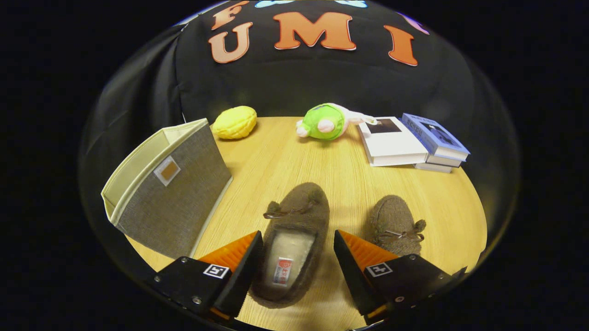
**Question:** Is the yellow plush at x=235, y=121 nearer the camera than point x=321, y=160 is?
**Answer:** no

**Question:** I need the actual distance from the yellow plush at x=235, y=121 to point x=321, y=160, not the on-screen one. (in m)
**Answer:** 0.325 m

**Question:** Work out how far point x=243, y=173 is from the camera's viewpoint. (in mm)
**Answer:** 374 mm

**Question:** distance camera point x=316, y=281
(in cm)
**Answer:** 15.0 cm

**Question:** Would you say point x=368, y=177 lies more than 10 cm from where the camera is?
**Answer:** yes

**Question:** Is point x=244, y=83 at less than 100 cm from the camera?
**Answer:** yes

